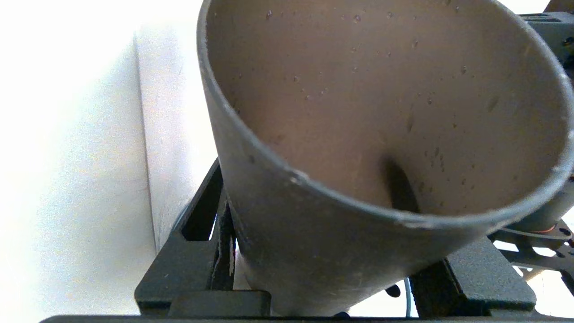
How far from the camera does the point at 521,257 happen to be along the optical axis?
31.1 centimetres
